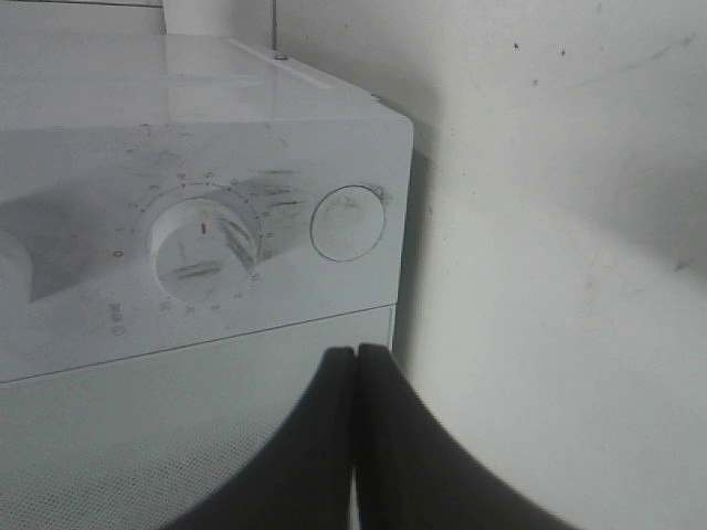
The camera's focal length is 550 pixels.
**Question:** For a 0.075m opening, is the round dial located at (x=202, y=245) narrow enough?
**Answer:** Yep.

**Question:** i need the depth for the round button located at (x=349, y=218)
No need to be exact.
**Answer:** 0.23m.

